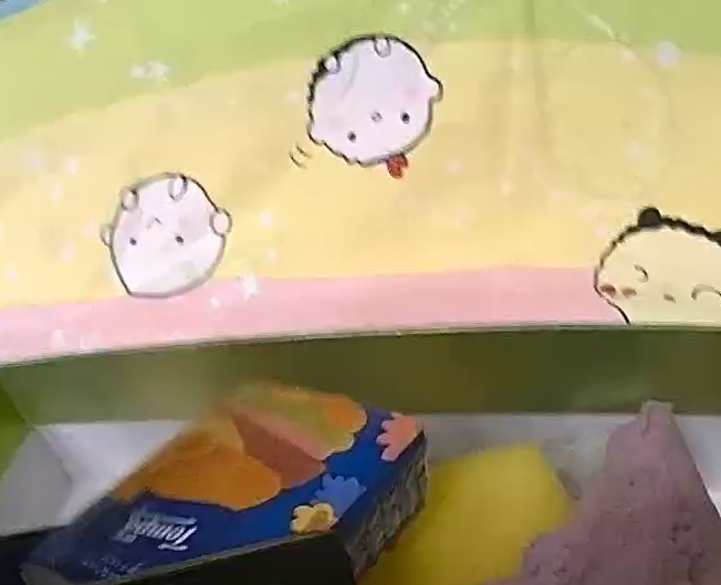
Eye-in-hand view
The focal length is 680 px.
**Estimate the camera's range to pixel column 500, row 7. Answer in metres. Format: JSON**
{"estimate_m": 0.33}

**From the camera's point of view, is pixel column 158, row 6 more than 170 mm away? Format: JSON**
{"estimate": true}

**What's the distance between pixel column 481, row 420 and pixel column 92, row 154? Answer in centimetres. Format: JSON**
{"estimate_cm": 30}

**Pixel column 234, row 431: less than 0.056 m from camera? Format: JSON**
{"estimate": false}

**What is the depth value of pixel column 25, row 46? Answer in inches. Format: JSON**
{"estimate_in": 16}

